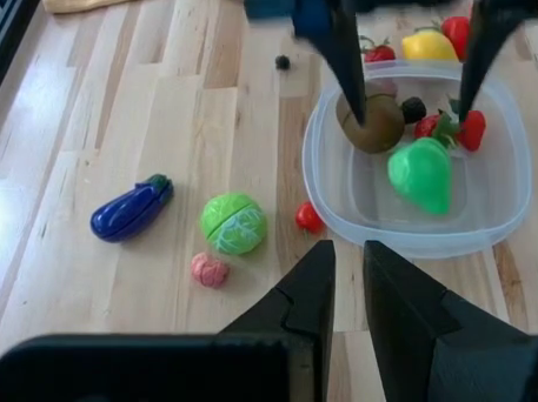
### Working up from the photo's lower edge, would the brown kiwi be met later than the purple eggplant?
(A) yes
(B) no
(A) yes

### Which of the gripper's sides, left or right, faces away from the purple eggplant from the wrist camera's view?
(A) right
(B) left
(A) right

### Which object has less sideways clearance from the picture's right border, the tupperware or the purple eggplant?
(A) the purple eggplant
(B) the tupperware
(B) the tupperware

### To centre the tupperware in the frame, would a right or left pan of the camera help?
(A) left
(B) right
(B) right

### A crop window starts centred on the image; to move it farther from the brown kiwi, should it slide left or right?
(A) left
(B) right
(A) left

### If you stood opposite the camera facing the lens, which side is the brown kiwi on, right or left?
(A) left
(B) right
(A) left

